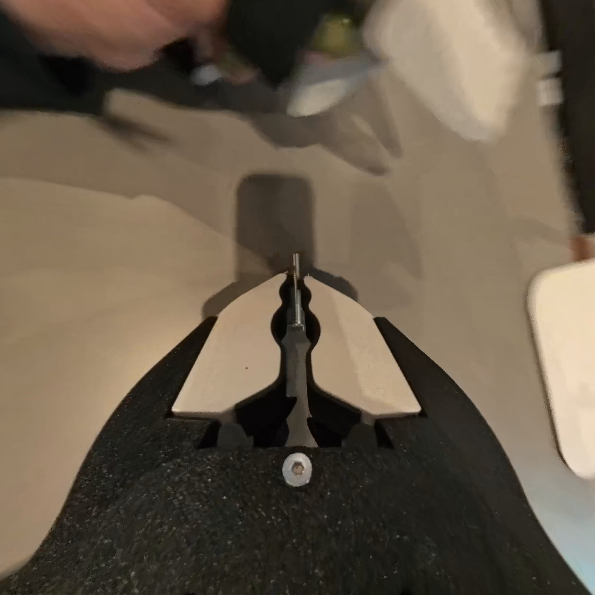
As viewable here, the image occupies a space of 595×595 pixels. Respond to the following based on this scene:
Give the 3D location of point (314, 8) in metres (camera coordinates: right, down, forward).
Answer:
(0.004, -0.074, 0.064)

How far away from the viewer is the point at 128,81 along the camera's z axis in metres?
0.14

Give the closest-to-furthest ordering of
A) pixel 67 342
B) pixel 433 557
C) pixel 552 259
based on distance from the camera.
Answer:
pixel 433 557
pixel 67 342
pixel 552 259

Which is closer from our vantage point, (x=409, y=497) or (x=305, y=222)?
(x=409, y=497)

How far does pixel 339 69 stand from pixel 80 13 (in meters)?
0.08

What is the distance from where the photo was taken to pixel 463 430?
2.31 inches

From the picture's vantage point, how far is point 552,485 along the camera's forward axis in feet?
0.65

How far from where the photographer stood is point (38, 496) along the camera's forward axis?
0.12 metres

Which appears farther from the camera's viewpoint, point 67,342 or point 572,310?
point 572,310

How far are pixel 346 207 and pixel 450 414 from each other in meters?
0.14

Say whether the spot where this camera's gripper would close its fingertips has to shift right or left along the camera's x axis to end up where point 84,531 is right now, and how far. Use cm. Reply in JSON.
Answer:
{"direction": "left", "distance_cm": 3.7}

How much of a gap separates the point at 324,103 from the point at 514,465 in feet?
0.89

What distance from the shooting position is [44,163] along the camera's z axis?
125 mm

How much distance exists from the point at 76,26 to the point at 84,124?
2.30 inches

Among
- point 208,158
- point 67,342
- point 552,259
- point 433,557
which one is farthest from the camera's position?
point 552,259

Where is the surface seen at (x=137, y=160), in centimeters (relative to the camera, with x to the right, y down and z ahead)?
(-8.7, -7.4, 13.6)

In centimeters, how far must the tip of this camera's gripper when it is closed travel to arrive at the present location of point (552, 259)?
23.0

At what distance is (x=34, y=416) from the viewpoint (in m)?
0.12

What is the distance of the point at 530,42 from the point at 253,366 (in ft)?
1.17

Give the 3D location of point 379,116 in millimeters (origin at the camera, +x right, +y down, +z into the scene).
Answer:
(58, -128, 177)

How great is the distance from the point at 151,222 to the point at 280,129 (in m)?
0.10

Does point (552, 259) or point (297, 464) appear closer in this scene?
point (297, 464)

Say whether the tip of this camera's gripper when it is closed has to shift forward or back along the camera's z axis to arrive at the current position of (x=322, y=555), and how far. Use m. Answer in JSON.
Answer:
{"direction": "back", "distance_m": 0.104}

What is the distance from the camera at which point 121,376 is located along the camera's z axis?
0.13 metres

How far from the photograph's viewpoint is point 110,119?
13.3 cm

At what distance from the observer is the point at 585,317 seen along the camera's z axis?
214mm

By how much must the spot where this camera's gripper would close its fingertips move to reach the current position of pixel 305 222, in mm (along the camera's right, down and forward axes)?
(5, -37, 16)
